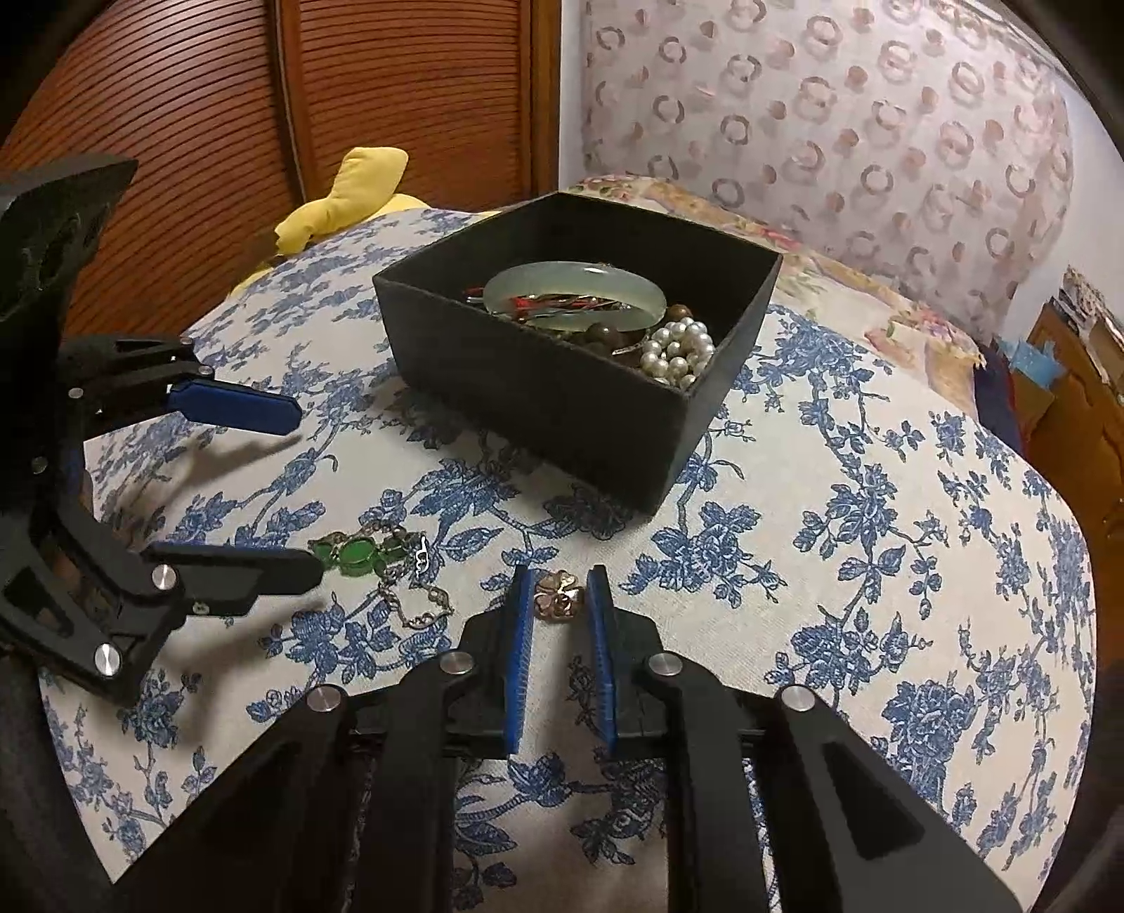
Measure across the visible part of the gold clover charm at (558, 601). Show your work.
Physical size ≈ 1.5 cm
Edges: (558, 571), (558, 621)
Size in the image = 621 - 571 = 50 px
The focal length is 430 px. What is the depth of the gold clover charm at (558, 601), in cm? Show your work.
Distance = focal length * physical size / size in the image = 430 * 1.5 / 50 = 12.9 cm
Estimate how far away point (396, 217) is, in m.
0.35
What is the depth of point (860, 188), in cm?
117.3
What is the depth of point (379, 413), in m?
0.18
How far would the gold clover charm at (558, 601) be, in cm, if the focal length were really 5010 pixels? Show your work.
Distance = focal length * physical size / size in the image = 5010 * 1.5 / 50 = 150.3 cm
